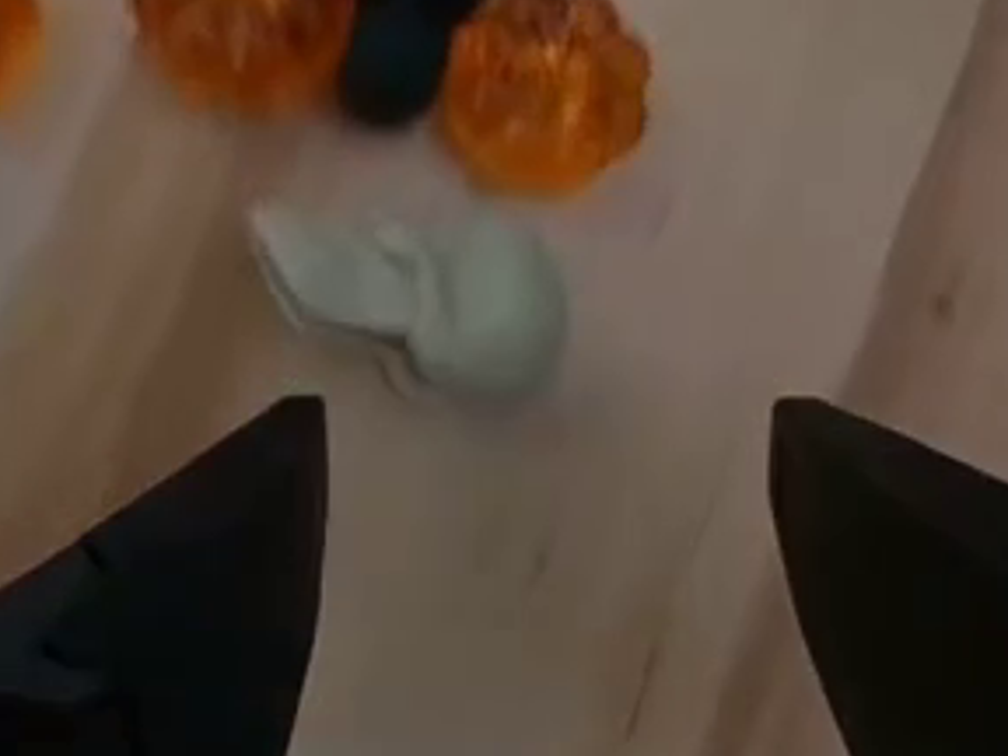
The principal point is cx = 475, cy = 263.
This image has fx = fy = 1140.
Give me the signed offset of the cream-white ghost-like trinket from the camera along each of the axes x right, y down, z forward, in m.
[-0.003, 0.003, 0.131]
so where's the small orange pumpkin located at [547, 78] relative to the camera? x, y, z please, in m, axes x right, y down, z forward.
[0.008, -0.020, 0.126]
